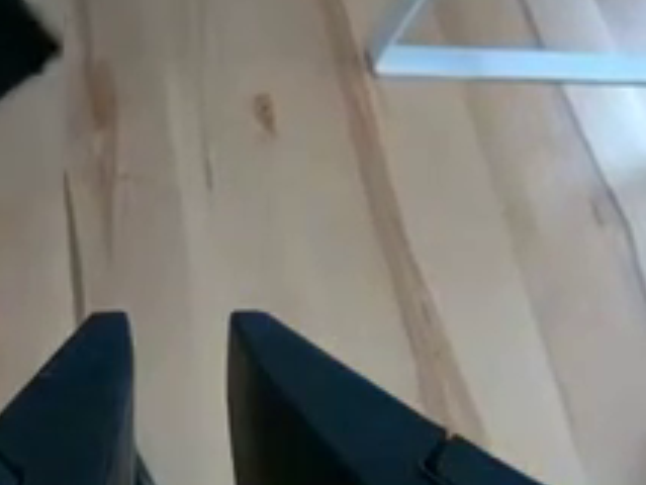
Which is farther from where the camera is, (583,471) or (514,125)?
(514,125)

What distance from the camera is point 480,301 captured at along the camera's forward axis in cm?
39.4

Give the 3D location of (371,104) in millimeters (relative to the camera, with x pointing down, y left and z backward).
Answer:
(-57, -18, -421)

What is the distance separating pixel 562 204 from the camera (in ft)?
1.419

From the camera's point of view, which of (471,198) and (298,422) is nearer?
(298,422)

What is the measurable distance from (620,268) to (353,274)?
0.116 metres

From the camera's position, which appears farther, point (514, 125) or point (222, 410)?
point (514, 125)

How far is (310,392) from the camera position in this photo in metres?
0.086

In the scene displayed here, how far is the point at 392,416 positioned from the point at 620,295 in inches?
13.95

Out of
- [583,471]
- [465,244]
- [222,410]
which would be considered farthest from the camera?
[465,244]

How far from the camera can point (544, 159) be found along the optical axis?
0.441 metres

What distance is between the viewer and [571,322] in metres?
0.404

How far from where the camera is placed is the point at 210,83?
0.396m

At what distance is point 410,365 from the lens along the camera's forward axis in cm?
36.9

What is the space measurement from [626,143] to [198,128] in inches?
7.60

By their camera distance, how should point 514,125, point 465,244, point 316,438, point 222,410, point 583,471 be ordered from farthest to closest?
point 514,125, point 465,244, point 583,471, point 222,410, point 316,438

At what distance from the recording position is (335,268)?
37.7 cm

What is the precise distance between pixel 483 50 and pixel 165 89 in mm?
150

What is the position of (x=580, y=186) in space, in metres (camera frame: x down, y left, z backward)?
(-0.024, -0.104, -0.441)

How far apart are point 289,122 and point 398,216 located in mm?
56

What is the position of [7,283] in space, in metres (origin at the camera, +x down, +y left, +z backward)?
(0.014, 0.107, -0.325)

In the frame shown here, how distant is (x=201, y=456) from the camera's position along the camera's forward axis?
12.72 inches
